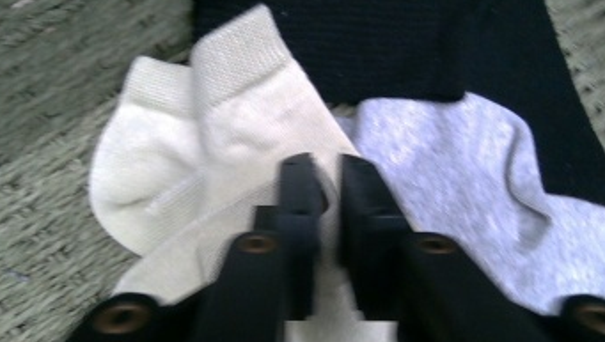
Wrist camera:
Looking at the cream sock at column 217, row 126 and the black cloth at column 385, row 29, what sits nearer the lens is the cream sock.
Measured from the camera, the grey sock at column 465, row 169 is 15 cm away.
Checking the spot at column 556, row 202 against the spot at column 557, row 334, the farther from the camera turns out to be the spot at column 556, row 202.
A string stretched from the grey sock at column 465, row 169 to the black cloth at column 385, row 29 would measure 6 cm.
